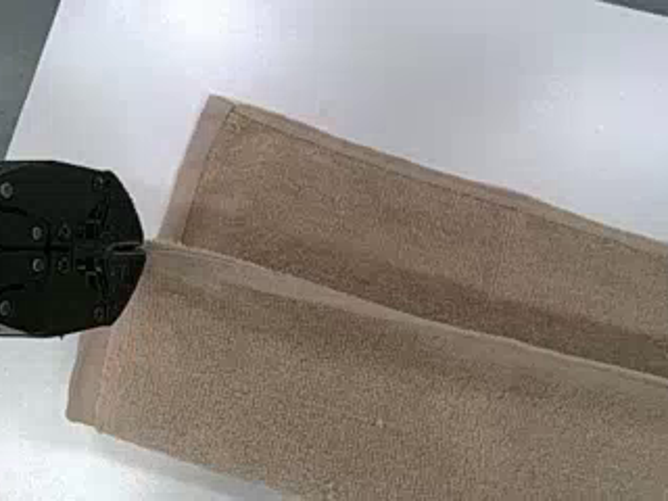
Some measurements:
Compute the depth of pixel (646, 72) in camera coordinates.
approx. 0.307 m

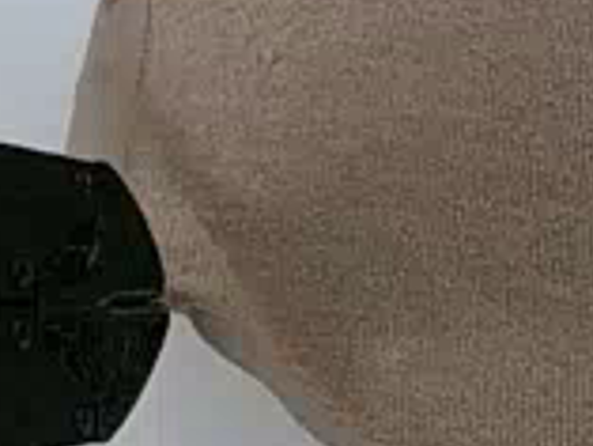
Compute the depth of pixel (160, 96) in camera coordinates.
approx. 0.274 m

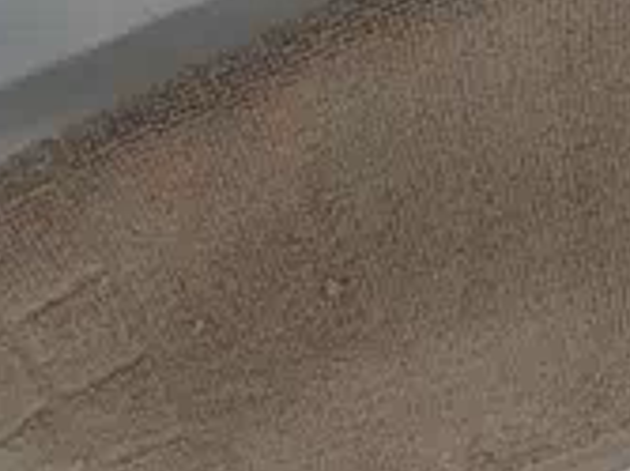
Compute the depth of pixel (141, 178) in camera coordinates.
approx. 0.218 m

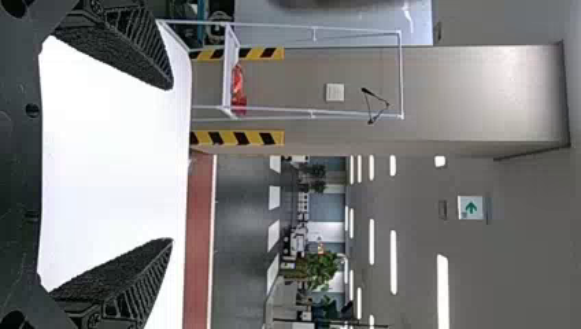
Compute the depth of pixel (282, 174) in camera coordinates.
approx. 9.220 m

